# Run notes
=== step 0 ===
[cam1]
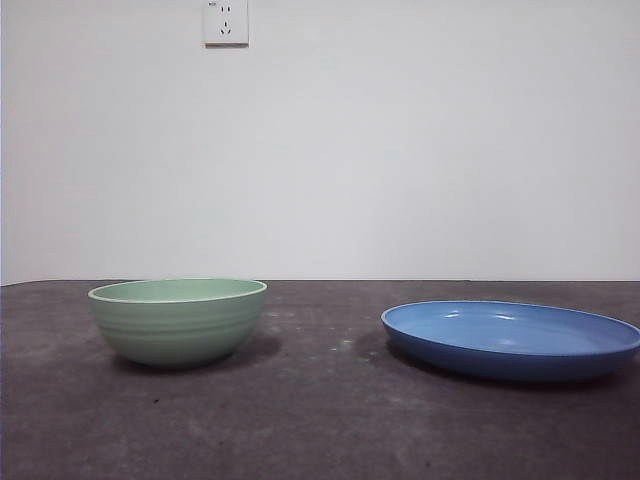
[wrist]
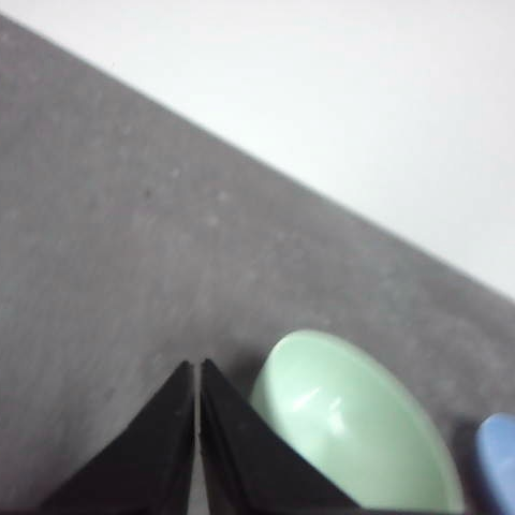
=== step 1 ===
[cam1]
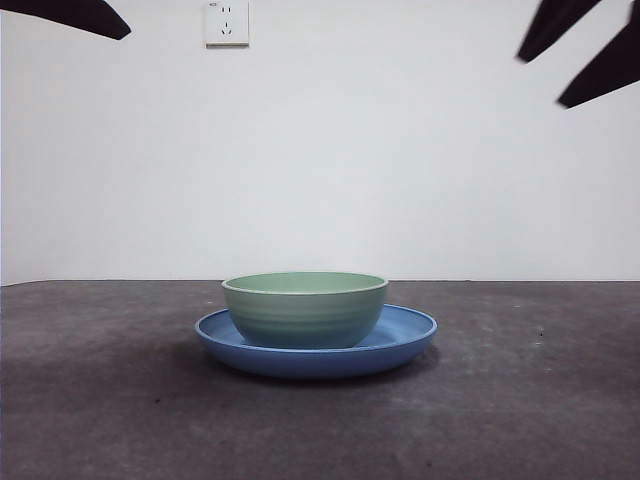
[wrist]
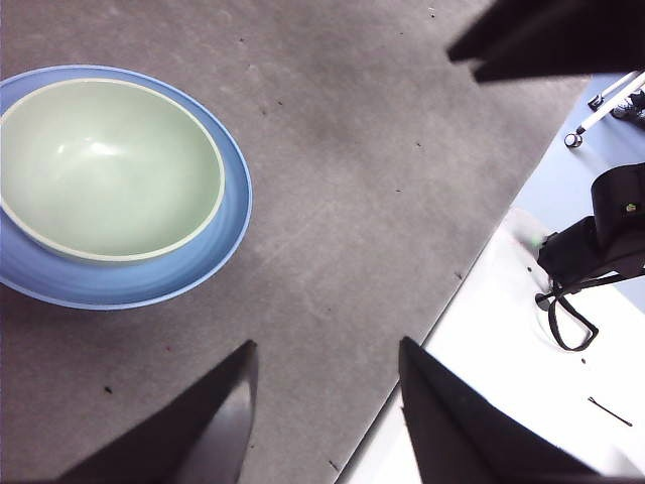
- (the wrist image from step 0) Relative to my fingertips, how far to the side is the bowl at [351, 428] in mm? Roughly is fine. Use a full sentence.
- The side-to-side move that centers the gripper on the bowl at [351, 428] is 106 millimeters right.
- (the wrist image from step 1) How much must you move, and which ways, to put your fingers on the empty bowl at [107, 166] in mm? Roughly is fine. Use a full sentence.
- The gripper-frame move from the fingertips to the empty bowl at [107, 166] is 163 millimeters left, 6 millimeters up and 227 millimeters forward.
